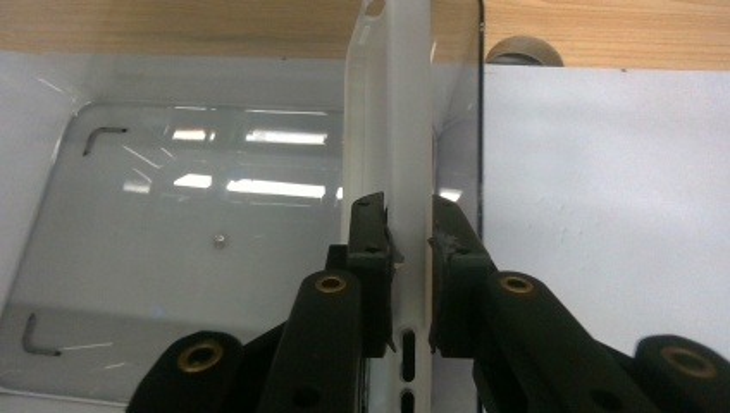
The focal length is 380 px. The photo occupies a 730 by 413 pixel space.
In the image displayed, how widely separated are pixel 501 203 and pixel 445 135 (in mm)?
47

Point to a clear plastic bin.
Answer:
[129,258]

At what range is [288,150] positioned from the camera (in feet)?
0.701

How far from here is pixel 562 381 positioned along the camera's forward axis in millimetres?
49

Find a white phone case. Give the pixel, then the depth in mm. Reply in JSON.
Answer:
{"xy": [391, 129], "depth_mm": 86}

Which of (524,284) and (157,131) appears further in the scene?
(157,131)

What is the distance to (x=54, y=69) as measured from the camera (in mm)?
241

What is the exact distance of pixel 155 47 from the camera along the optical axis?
0.246m

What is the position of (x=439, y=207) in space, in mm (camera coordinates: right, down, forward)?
(20, 0, 100)

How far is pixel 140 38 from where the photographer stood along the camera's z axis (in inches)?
9.83

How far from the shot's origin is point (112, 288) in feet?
0.650

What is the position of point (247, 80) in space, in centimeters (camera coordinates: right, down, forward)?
(-7.2, -7.7, 22.9)

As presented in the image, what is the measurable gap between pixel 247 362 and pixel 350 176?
136mm

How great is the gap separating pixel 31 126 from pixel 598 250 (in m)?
0.334

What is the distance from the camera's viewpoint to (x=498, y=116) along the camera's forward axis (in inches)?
8.30

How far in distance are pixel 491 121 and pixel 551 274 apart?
88 millimetres

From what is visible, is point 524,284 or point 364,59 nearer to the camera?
point 524,284

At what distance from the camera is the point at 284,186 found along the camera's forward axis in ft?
0.681
